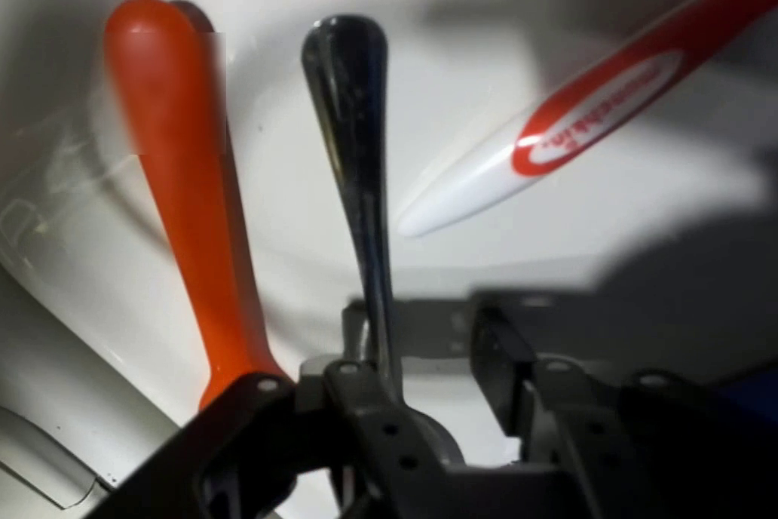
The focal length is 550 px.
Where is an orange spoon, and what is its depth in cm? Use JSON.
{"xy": [188, 189], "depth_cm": 14.6}
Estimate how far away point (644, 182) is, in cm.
14.6
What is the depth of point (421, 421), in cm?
19.1
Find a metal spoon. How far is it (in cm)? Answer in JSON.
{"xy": [353, 121], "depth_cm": 13.6}
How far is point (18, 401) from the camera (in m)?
0.19
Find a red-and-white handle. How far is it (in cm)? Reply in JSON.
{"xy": [591, 124], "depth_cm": 12.5}
